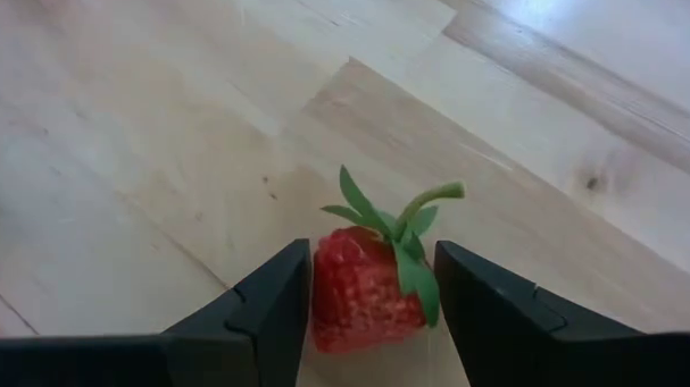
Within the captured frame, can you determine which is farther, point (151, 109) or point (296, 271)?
point (151, 109)

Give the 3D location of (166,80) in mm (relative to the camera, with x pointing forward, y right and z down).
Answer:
(130, -64, -41)

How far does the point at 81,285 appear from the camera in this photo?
111mm

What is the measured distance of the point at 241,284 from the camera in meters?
0.076

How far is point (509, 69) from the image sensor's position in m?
0.132

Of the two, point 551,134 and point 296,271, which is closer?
point 296,271

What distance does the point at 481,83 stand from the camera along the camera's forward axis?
13.1 cm

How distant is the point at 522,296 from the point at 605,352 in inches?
0.92

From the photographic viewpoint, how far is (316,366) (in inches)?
4.32

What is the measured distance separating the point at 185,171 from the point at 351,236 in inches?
2.41

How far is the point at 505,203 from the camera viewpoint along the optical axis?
120 mm

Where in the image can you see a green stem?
(431, 199)

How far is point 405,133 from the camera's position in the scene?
4.98 inches

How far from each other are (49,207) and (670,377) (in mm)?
149

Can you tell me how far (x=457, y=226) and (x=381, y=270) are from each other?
35 millimetres

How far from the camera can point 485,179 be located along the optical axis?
0.122 meters

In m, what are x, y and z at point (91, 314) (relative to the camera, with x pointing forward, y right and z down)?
(0.109, -0.076, 0.036)
